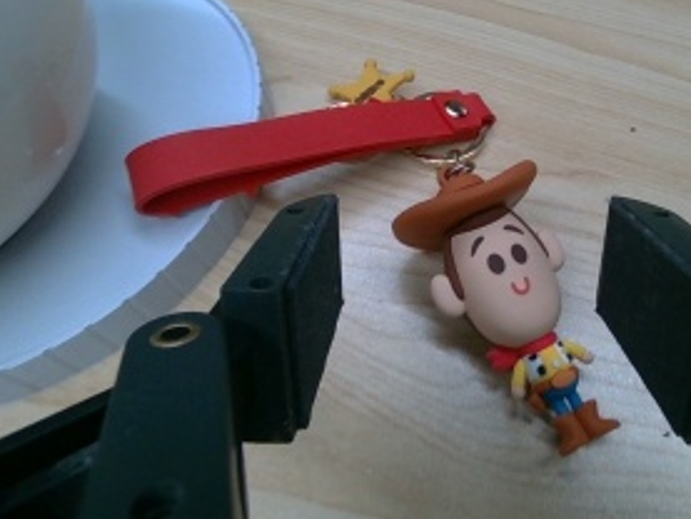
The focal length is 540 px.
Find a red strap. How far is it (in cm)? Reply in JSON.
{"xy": [195, 165], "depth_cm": 13.9}
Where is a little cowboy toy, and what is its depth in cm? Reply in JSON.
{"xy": [497, 285], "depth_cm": 12.8}
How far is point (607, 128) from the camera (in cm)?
18.2
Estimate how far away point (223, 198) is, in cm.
15.0
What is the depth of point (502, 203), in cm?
13.4
